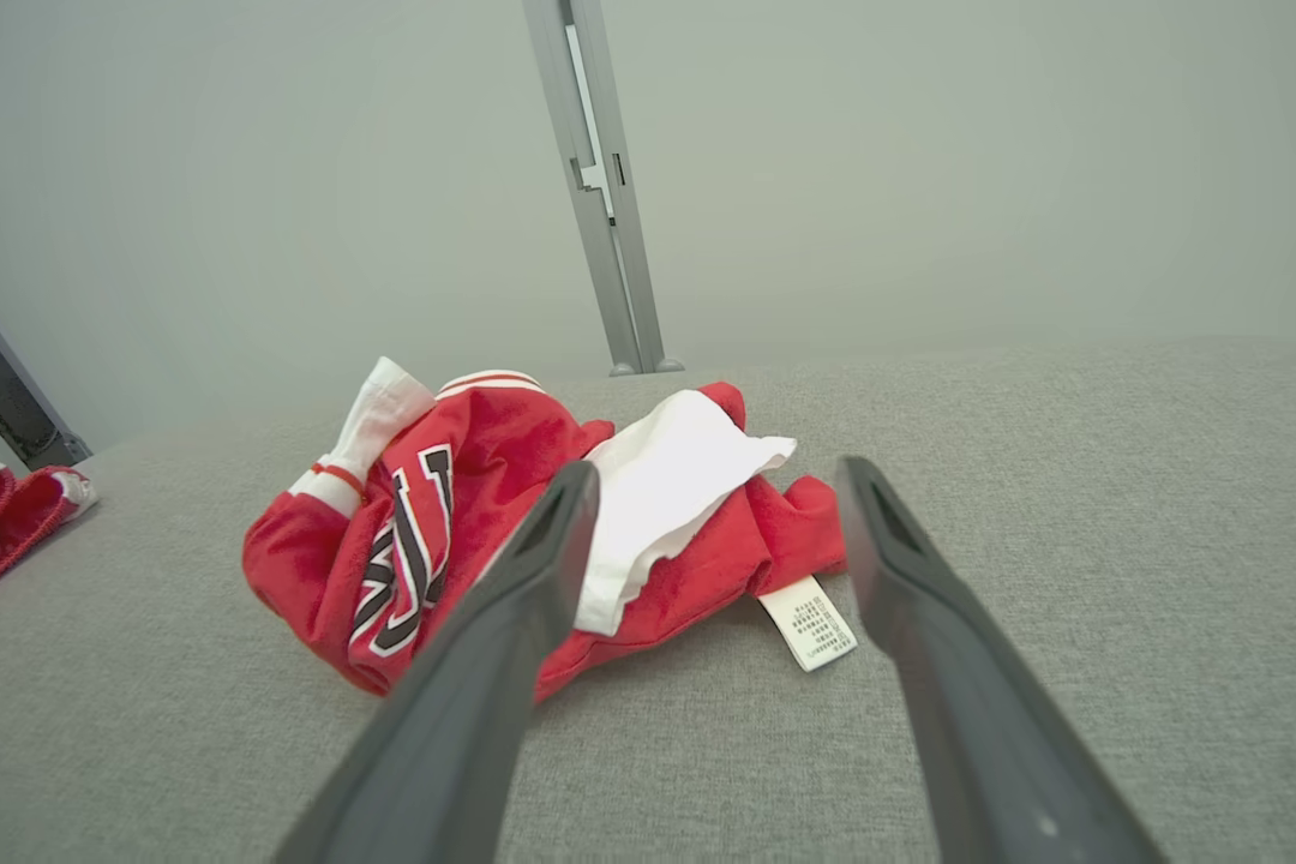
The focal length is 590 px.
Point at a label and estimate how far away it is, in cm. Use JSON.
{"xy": [810, 622], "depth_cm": 21.5}
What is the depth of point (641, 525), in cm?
20.9
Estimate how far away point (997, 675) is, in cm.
6.5
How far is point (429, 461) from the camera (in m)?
0.216
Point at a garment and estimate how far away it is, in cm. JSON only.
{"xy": [491, 480], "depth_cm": 25.0}
